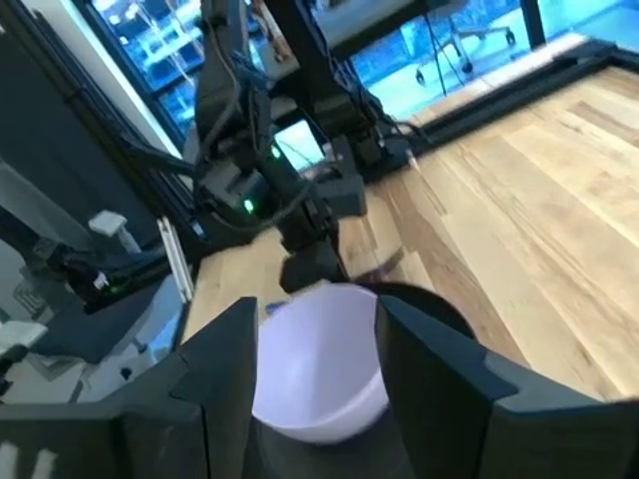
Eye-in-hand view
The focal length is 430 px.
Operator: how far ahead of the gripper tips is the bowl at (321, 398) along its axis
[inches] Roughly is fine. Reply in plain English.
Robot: Only counting the approach direction, the bowl at (321, 398) is forward of the fingertip plane by 9in.
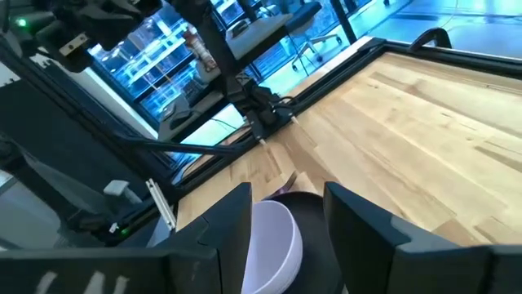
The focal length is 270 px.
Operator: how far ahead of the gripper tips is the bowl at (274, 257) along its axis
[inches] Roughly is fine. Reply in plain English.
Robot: Only counting the approach direction, the bowl at (274, 257) is forward of the fingertip plane by 9in.
